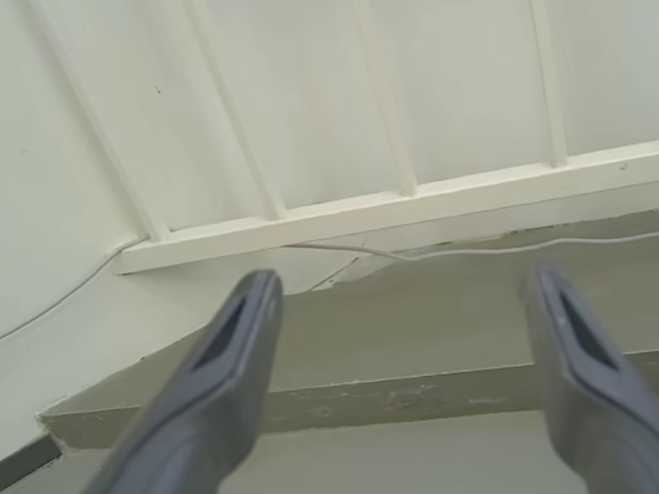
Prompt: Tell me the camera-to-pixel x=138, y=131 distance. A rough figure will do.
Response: 36 inches

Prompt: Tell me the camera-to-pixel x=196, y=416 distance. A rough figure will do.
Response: 3 inches

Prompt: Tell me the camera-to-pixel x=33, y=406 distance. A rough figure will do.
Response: 37 inches

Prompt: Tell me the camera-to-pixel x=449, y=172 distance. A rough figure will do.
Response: 40 inches

